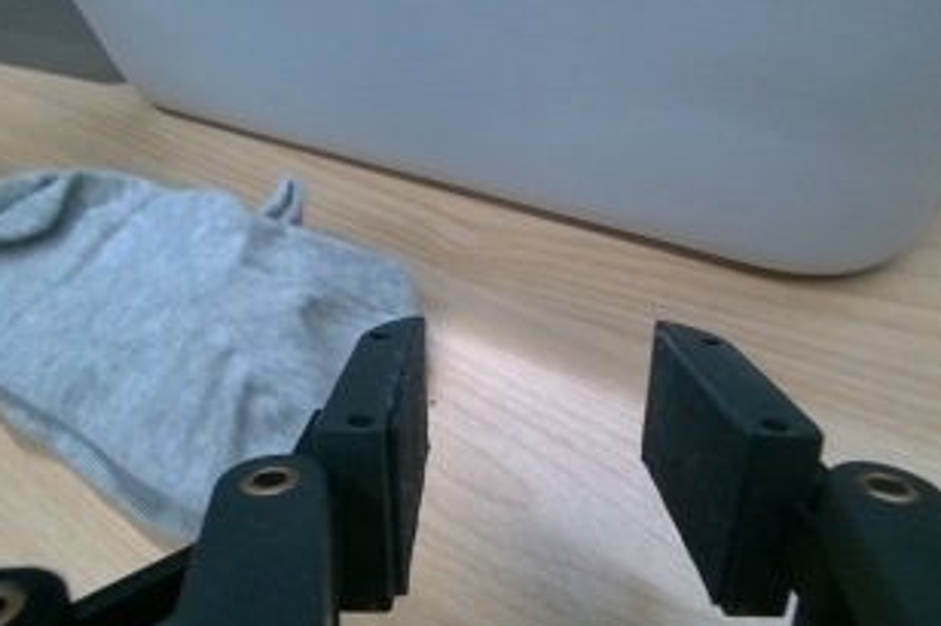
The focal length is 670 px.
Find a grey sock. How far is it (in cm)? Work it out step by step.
Location: (151, 316)
Opposite edges: (25, 429), (233, 201)
Span in pixels = sqrt((233 - 25)^2 + (429 - 201)^2) = 309 px
Actual span ≈ 8.2 cm
Distance = focal length * actual span / span in pixels = 670 * 8.2 / 309 = 17.8 cm
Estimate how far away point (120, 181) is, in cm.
21.4
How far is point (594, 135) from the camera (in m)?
0.155
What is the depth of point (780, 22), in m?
0.113
